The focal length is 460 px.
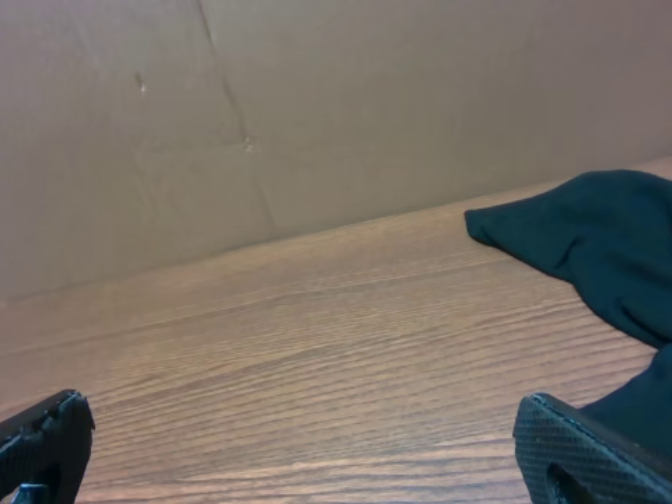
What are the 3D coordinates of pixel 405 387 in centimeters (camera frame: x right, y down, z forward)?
(5.2, 10.3, 35.0)

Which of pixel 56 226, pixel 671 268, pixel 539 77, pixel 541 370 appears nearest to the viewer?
pixel 541 370

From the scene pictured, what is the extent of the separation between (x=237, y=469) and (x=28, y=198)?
0.512 meters

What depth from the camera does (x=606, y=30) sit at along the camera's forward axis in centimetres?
55.6

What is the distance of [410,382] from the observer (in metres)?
0.353

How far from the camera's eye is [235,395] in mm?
380

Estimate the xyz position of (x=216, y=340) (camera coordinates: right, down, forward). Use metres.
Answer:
(-0.123, 0.091, 0.459)

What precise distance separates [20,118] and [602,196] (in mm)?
696

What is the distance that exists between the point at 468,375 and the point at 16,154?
1.999 ft

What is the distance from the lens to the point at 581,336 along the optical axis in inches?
14.11

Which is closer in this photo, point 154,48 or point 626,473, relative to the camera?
point 626,473

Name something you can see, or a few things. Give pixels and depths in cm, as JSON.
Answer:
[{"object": "brown cardboard wall", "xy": [277, 114], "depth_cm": 57.5}]

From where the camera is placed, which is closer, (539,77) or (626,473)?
(626,473)

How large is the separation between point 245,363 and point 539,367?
9.60 inches

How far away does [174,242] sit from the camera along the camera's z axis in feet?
2.119

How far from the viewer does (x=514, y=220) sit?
0.516m

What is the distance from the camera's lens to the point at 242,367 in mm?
410

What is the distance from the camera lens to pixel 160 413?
37.7cm
